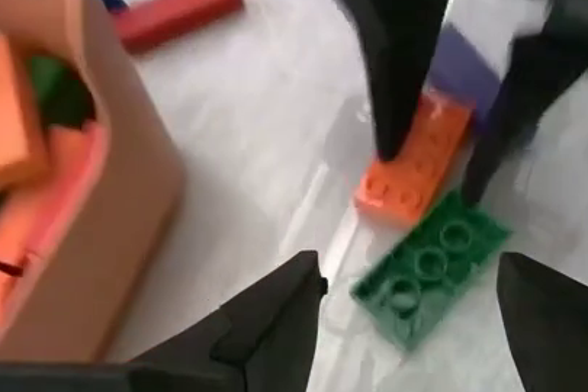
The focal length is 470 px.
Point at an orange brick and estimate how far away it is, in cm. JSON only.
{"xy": [414, 166], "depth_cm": 21.3}
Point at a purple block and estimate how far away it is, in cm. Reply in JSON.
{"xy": [468, 67], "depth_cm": 23.7}
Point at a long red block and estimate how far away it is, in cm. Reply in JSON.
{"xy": [182, 9], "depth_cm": 27.2}
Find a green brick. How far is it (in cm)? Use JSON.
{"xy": [433, 266], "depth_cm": 19.7}
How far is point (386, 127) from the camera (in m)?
0.20
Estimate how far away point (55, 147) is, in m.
0.21
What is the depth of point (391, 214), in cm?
21.2
